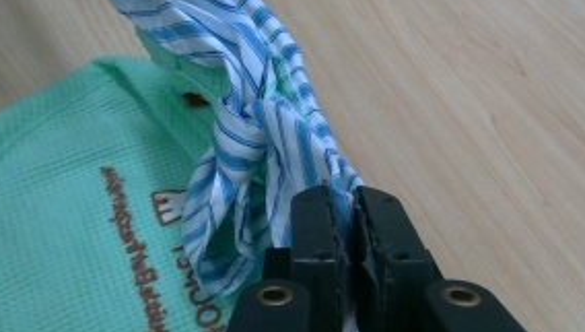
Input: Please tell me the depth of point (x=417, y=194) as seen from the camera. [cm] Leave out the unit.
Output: 21.5
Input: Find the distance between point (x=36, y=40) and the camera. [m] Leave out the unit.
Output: 0.216
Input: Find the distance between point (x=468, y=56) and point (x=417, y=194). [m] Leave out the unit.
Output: 0.116
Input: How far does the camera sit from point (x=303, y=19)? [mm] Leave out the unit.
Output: 266
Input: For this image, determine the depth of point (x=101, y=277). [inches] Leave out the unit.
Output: 6.4
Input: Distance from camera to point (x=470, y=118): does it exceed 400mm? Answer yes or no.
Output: No
